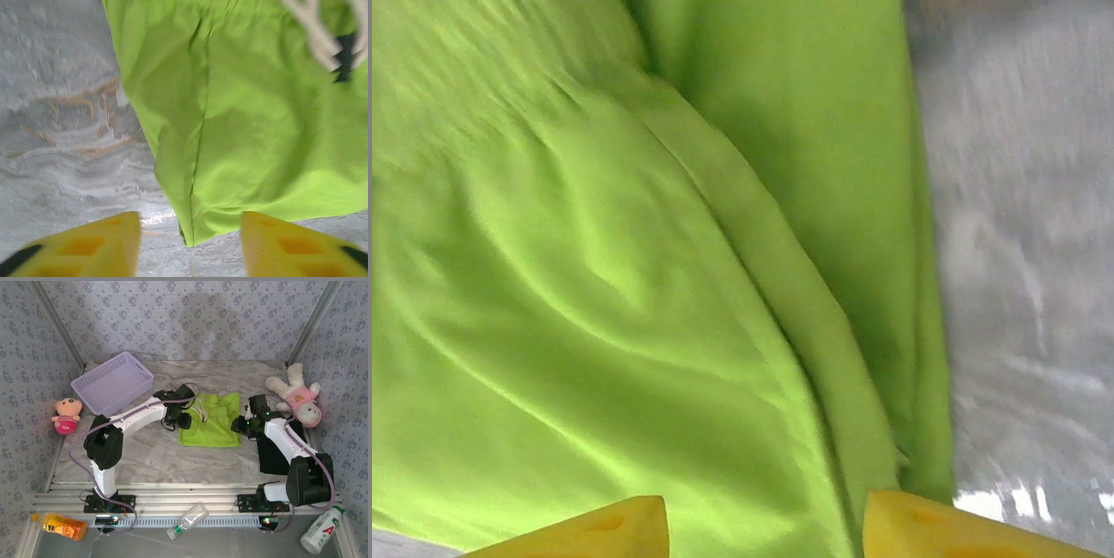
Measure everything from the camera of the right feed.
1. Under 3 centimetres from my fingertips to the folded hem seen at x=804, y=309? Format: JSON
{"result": false}
